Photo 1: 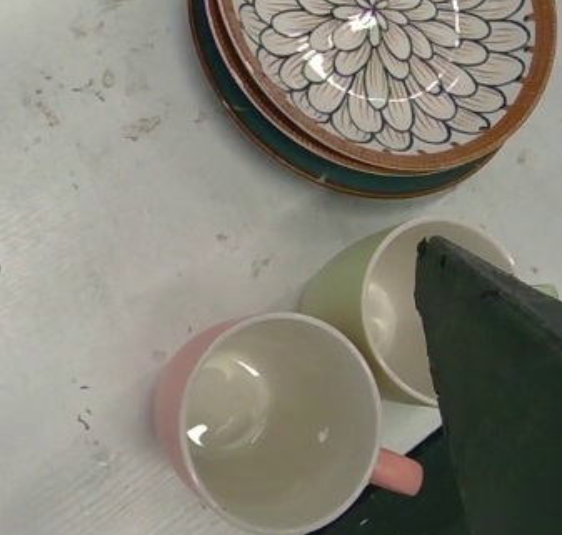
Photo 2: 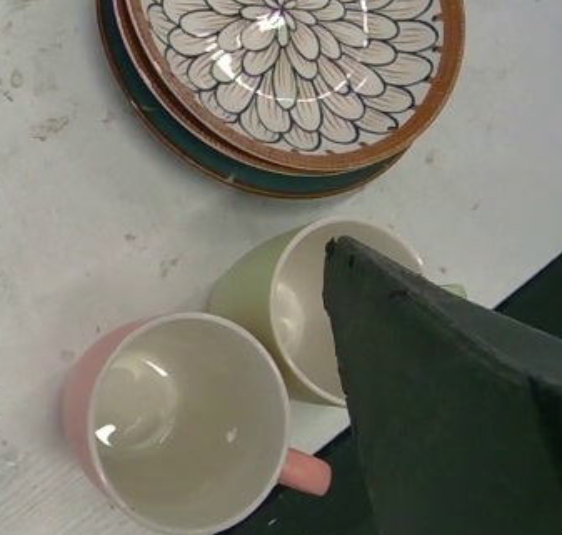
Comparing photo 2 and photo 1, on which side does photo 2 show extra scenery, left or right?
Right.
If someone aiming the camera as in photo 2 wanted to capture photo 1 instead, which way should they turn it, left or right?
Left.
